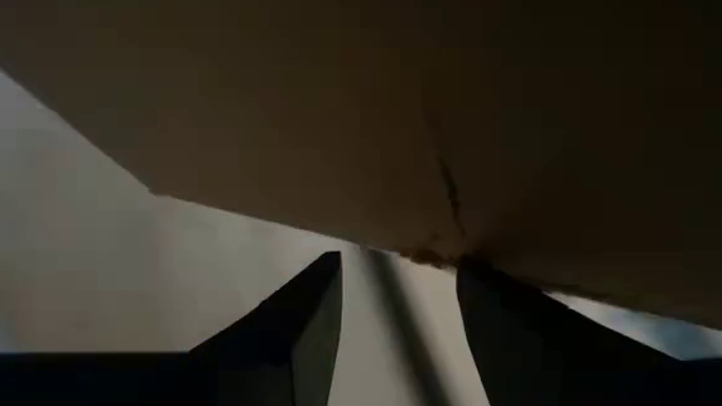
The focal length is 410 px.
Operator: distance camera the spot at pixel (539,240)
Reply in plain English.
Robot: It's roughly 3.2 inches from the lens.
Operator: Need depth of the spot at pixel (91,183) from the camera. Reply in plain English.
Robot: The depth is 15.9 inches.
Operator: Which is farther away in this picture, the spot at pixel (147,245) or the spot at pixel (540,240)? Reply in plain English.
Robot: The spot at pixel (147,245) sits farther back.
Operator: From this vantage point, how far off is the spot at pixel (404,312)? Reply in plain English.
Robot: That's 21.7 inches.
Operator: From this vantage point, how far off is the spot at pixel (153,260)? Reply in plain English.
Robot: Roughly 15.3 inches from the viewpoint.
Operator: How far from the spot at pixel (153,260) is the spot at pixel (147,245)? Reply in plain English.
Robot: Around 0.7 inches, point to point.
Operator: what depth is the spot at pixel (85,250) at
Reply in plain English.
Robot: I'd estimate 14.2 inches.
